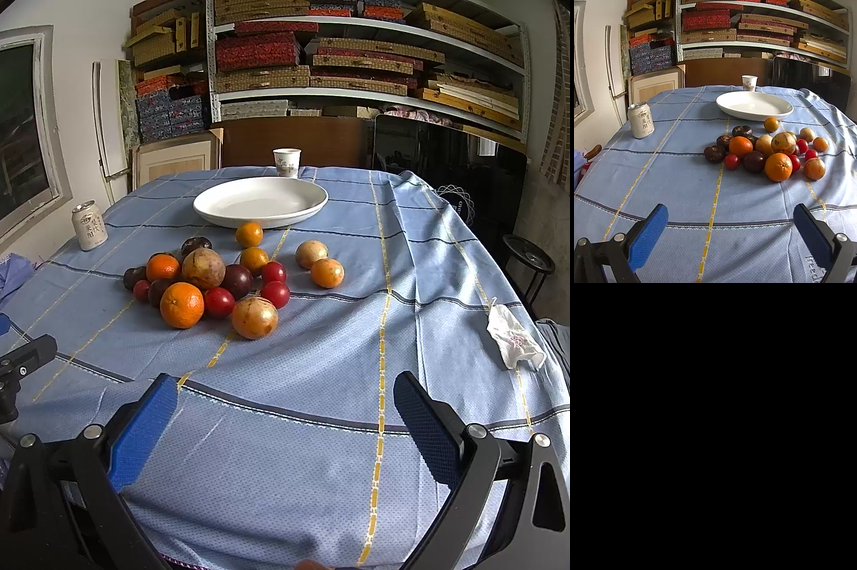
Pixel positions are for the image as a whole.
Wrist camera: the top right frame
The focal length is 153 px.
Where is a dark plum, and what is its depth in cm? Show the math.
Position in the image: (754, 161)
Endpoints: (750, 172), (756, 150)
Size in pixels = √((756 − 750)² + (172 − 150)²) = 23 px
Physical size ≈ 3.9 cm
Distance from the camera = focal length × physical size ÷ size in pixels = 153 × 3.9 ÷ 23 = 25.9 cm
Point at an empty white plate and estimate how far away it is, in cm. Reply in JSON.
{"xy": [755, 105], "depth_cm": 53.0}
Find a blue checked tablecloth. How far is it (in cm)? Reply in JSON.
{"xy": [688, 188], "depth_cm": 23.8}
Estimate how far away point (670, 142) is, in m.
0.348
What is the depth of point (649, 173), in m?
0.265
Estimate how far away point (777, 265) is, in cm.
13.0
